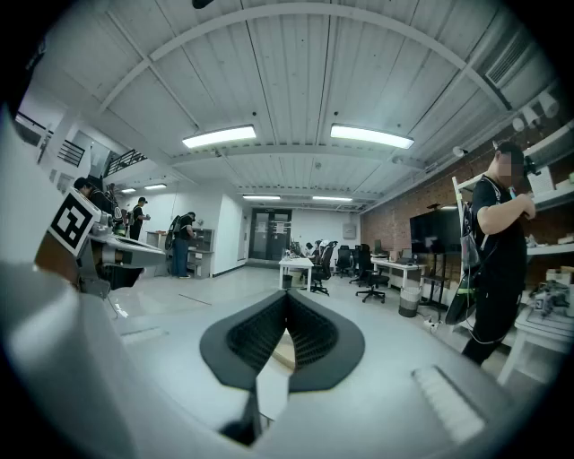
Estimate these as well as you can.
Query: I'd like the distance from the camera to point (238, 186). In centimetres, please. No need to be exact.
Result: Around 423 cm.
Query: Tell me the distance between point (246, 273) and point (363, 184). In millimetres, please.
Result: It comes to 4324 mm.
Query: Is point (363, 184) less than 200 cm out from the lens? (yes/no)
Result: no
